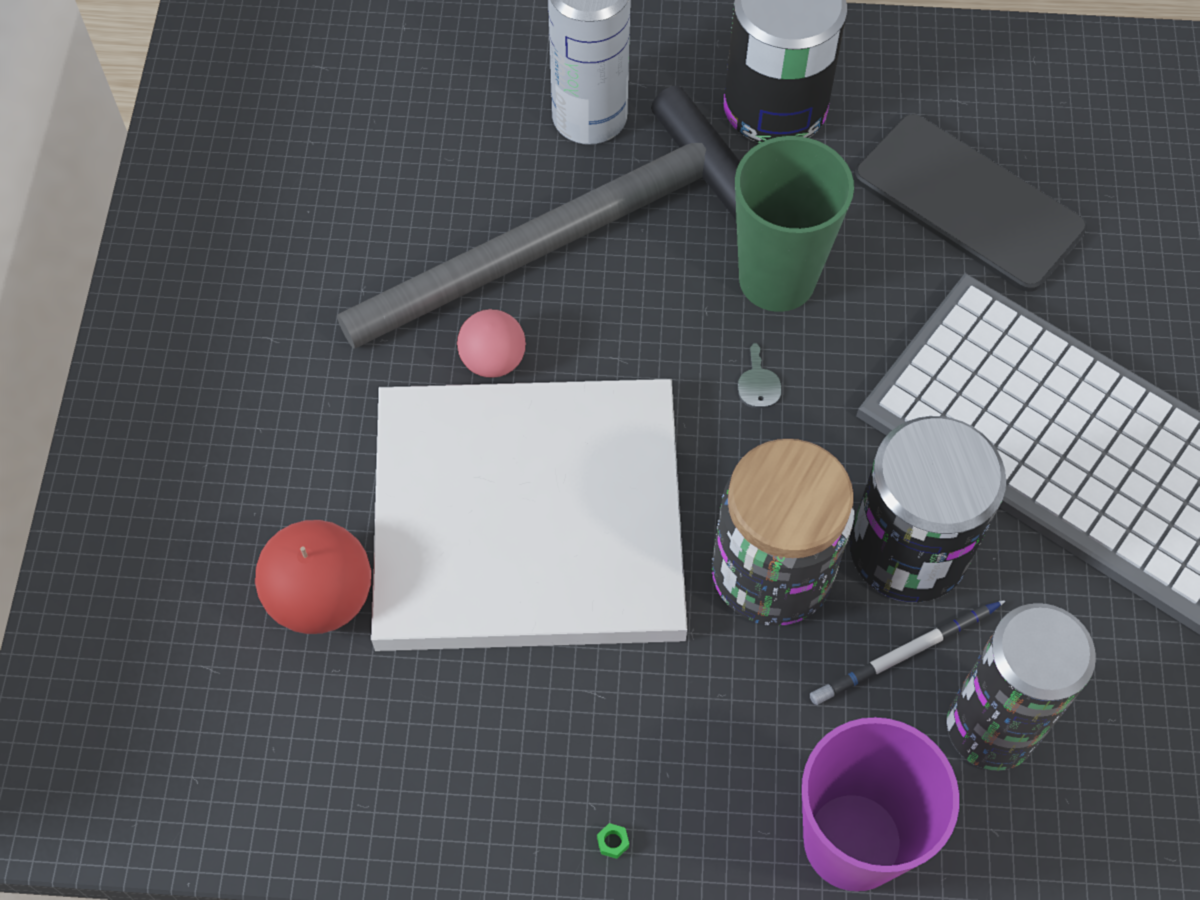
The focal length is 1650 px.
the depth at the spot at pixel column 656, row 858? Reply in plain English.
93.7 centimeters, roughly.
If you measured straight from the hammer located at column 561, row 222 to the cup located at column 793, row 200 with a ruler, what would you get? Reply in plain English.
Somewhere around 15.5 centimeters.
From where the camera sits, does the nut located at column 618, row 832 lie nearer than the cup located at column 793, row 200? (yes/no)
Yes.
